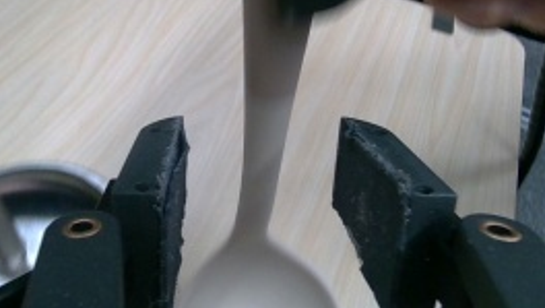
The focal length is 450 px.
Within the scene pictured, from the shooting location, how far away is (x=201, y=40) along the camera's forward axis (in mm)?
413

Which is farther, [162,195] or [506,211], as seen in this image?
[506,211]

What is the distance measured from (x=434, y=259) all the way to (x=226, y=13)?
40.3 centimetres

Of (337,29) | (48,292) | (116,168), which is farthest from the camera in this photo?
(337,29)

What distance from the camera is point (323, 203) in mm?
327

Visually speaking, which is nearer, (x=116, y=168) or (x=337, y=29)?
(x=116, y=168)

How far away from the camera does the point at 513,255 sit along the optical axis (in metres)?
0.068

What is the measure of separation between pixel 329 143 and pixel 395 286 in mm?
283

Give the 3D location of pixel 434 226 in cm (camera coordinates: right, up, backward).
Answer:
(2.7, -1.2, -7.9)

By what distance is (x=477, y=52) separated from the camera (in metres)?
0.468

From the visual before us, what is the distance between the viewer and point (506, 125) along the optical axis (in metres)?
0.410

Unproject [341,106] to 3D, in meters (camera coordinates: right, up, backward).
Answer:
(0.058, 0.041, -0.390)

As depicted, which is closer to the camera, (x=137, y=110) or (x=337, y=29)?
(x=137, y=110)

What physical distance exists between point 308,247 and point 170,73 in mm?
188

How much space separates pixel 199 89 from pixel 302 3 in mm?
290

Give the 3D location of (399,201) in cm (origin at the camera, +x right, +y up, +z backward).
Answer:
(2.1, -0.8, -7.9)

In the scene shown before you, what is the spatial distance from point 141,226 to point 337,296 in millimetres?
237

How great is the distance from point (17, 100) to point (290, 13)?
0.316 m

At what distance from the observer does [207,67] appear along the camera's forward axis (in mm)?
392

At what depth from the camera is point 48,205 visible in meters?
0.282

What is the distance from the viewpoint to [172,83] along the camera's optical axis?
374 millimetres

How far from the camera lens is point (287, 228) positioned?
311mm

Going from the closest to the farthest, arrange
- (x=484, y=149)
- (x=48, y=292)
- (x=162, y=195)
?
1. (x=48, y=292)
2. (x=162, y=195)
3. (x=484, y=149)
